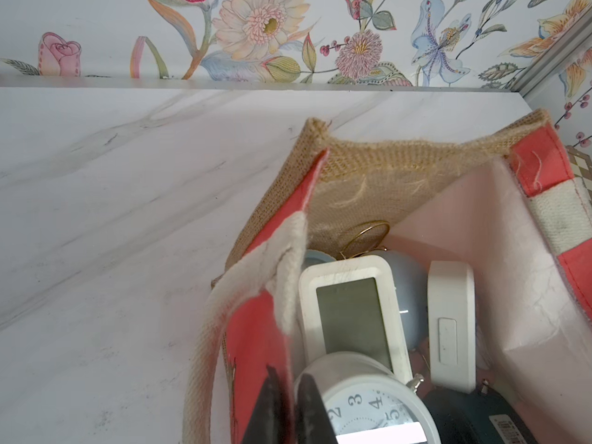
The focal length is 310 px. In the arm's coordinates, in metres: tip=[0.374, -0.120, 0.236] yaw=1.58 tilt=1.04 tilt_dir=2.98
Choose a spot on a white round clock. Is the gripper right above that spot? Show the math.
White round clock: at (382, 422)
Spot straight below the gripper: (221, 412)
Offset right in the picture ~ 0.068 m
Offset up in the picture ~ -0.008 m
Picture right, in the arm's axes = (cos(yaw), sin(yaw)) = (cos(1.58), sin(1.58)) = (-0.009, 1.000)
Picture up, in the arm's axes = (-sin(yaw), cos(yaw)) = (-1.000, -0.009)
Move = offset right * picture right + offset up * picture up = 0.068 * (-0.009, 1.000) + (-0.008) * (-1.000, -0.009) = (0.007, 0.068) m
Goal = tip + move = (0.374, -0.120) + (0.007, 0.068) = (0.381, -0.052) m
Length of the move = sqrt(0.007**2 + 0.068**2) = 0.068 m
Lined up (within 0.02 m)? 0.068 >= 0.02, so no
